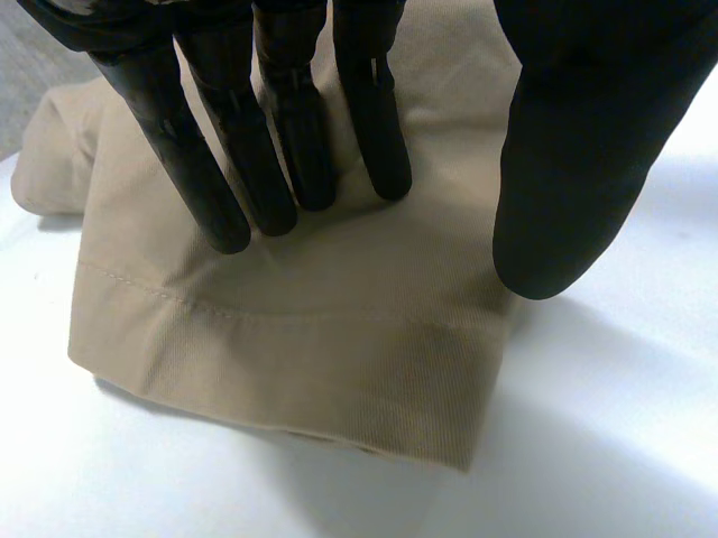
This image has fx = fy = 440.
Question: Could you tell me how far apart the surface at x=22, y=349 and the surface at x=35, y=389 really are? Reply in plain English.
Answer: The direct distance between the surface at x=22, y=349 and the surface at x=35, y=389 works out to 3.7 cm.

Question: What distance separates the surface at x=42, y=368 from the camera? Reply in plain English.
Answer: Seen from the camera, the surface at x=42, y=368 lies at a depth of 18.6 cm.

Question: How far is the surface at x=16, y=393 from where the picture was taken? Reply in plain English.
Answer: The distance from the camera to the surface at x=16, y=393 comes out to 17.9 cm.

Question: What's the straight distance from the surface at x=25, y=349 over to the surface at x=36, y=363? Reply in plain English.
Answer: The segment joining the surface at x=25, y=349 and the surface at x=36, y=363 has a length of 1.8 cm.

